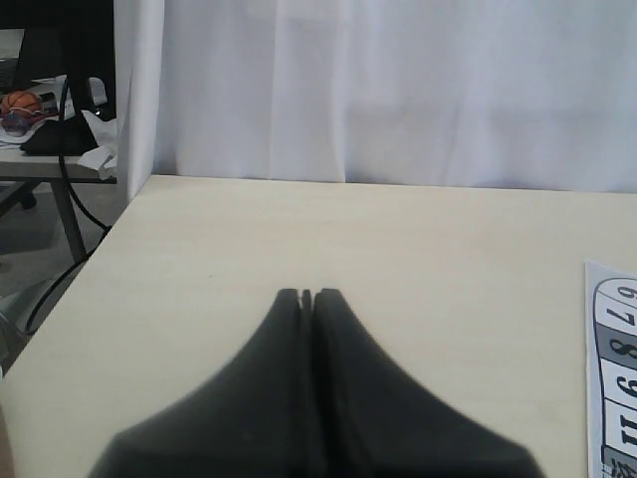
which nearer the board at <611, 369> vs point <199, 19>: the board at <611, 369>
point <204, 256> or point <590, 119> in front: point <204, 256>
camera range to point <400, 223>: 23.3 in
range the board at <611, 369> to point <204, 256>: 15.0 in
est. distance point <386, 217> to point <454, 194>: 4.7 in
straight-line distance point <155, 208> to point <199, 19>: 9.4 in
